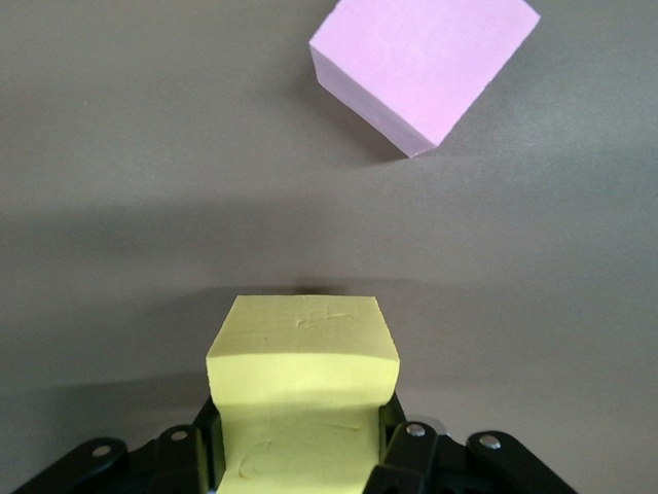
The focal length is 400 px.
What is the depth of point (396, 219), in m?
0.216
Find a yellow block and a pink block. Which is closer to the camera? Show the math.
Yellow block: at (304, 365), depth ≈ 12.6 cm
Pink block: at (407, 62), depth ≈ 14.7 cm
Depths: 12.6 < 14.7
Closer: yellow block
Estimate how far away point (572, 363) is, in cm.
23.0
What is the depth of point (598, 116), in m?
0.207
